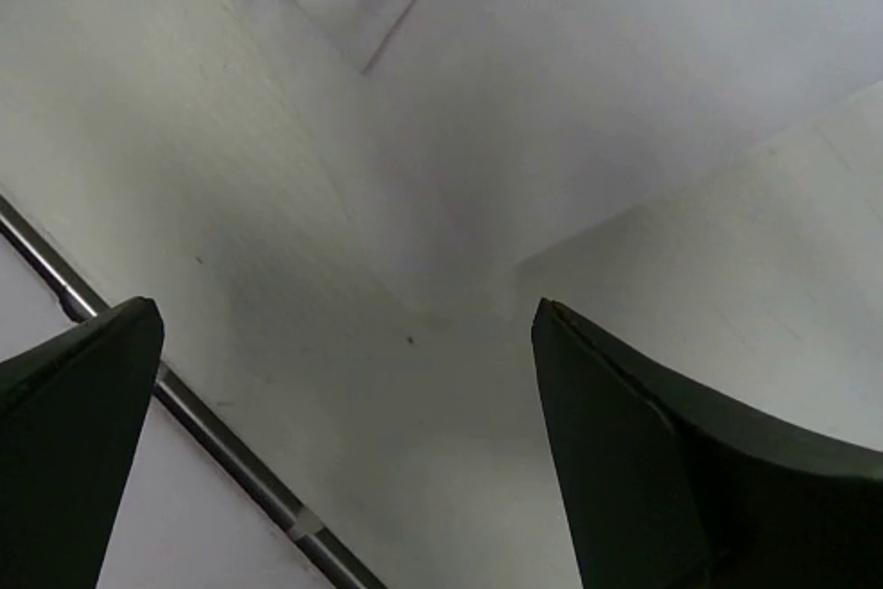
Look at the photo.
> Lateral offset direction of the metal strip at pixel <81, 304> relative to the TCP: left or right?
left
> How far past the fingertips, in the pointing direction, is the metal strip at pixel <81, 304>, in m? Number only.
0.032
